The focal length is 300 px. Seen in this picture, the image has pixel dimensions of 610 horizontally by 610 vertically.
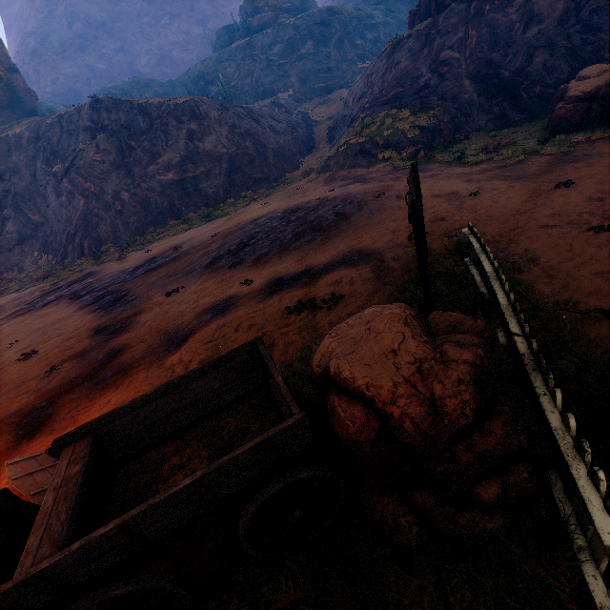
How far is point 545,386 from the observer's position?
311 centimetres

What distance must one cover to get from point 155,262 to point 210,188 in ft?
44.3

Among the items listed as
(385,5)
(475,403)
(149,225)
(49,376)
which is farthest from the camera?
(385,5)

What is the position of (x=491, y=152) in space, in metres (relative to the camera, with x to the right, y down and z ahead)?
(9.08, -7.41, 14.87)

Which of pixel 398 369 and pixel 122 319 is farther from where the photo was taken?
pixel 122 319

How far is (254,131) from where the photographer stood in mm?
31812

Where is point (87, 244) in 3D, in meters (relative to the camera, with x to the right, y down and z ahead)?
(-18.70, -5.20, 26.19)

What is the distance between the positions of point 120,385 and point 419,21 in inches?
1476

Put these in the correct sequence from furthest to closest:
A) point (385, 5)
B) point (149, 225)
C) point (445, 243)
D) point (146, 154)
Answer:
1. point (385, 5)
2. point (146, 154)
3. point (149, 225)
4. point (445, 243)

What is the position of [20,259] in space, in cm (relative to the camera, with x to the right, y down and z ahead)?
(-2820, -449, 3023)

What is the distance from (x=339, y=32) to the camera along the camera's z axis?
167ft

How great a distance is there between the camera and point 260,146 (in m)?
30.7

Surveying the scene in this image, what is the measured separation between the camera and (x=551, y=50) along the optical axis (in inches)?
737

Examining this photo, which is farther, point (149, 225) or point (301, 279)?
point (149, 225)

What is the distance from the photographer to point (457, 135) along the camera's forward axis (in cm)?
1966

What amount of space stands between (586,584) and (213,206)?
28991 millimetres

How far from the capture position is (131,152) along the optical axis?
2938 cm

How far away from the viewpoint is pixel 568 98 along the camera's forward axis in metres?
13.2

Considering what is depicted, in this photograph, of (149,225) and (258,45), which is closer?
(149,225)

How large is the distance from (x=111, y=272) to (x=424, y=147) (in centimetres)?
2095

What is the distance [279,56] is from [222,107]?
1148 inches

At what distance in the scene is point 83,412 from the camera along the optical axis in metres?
6.87

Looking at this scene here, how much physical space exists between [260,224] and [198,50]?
262ft
